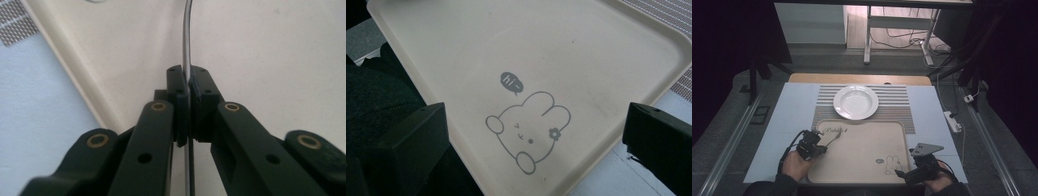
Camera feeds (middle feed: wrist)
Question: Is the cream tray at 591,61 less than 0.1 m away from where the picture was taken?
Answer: No.

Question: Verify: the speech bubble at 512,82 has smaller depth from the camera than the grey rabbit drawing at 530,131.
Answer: No.

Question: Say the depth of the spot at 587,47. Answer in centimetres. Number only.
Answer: 21.2

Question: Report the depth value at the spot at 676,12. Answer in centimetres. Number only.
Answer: 23.2

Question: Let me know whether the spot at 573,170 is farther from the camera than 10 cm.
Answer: Yes.

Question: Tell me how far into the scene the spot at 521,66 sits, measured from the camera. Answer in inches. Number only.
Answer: 8.1

